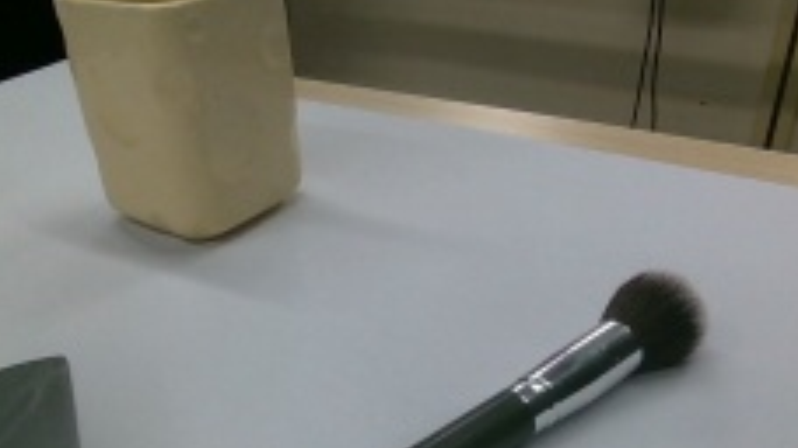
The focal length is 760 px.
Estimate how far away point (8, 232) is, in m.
0.384
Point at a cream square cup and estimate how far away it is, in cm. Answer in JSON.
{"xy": [173, 26], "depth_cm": 30.1}
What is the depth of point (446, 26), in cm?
156.9
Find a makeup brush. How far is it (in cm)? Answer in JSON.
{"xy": [642, 337], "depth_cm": 25.6}
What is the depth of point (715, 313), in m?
0.291
